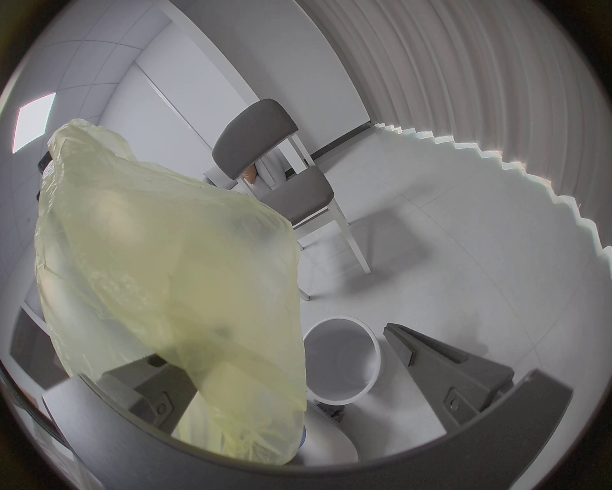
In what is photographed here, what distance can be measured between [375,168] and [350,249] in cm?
81.6

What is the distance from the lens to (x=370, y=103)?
5.096ft

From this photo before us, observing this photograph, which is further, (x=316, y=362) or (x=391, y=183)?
(x=391, y=183)

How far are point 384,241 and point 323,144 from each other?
186.9cm

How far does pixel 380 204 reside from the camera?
94.2 cm

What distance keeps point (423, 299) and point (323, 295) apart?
1.451 feet

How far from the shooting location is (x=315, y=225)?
1.716ft

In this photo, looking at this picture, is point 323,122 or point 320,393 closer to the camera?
point 320,393

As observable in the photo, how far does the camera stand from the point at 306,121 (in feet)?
5.963

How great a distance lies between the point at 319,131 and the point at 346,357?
7.748 feet

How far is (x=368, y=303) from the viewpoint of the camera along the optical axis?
62.9 centimetres

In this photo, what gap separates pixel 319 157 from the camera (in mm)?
2147

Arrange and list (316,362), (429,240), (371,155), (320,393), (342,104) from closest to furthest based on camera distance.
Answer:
1. (320,393)
2. (316,362)
3. (429,240)
4. (371,155)
5. (342,104)

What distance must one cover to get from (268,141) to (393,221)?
0.717 metres

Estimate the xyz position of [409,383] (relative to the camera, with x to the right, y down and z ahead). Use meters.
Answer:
(0.328, 0.434, 0.371)

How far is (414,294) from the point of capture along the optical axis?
54.3cm

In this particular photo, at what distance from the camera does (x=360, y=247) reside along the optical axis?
83.3cm

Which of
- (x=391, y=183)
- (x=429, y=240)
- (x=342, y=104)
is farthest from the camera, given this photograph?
(x=342, y=104)

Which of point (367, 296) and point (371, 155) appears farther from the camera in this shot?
point (371, 155)

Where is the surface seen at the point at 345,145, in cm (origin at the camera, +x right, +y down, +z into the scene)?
(52.4, -130.6, 193.6)

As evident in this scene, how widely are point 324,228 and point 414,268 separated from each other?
623 mm

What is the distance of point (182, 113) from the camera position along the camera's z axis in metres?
1.458

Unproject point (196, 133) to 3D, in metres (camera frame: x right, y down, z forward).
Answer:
(-1.429, -1.464, 1.670)
